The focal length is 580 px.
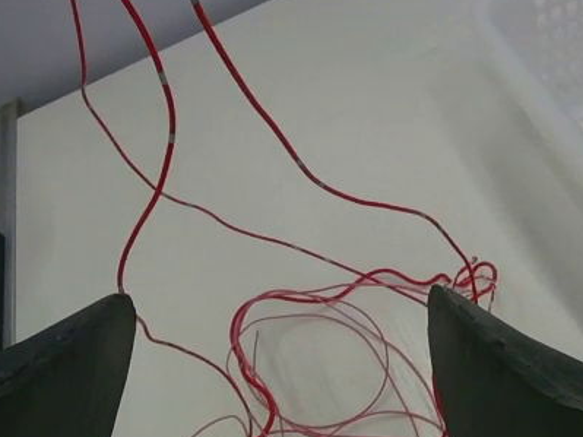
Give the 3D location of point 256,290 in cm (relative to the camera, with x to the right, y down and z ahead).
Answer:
(-2.4, 4.9, 39.9)

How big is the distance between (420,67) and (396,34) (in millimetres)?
54

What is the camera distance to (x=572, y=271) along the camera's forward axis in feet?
1.113

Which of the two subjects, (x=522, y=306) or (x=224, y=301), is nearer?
(x=522, y=306)

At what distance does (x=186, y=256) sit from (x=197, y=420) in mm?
128

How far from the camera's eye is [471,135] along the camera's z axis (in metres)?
0.423

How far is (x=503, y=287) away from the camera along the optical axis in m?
0.346

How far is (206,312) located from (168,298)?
3.5cm

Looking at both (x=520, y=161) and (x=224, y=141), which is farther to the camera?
(x=224, y=141)

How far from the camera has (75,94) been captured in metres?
0.616

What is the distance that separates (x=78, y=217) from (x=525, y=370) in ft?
1.533

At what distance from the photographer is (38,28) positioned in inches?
23.16

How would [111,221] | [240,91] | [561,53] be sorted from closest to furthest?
[561,53]
[111,221]
[240,91]

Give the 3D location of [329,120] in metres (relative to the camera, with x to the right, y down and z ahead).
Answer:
(0.031, -0.080, 0.477)

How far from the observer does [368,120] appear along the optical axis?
1.520 feet

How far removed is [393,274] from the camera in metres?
0.374

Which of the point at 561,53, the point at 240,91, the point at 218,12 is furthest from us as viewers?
the point at 218,12

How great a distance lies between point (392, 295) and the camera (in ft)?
1.196

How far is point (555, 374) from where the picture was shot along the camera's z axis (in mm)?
86

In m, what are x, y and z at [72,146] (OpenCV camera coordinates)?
(-0.212, -0.069, 0.563)

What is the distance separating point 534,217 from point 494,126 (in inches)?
3.36

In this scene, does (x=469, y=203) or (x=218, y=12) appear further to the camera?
(x=218, y=12)

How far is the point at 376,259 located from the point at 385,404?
98mm
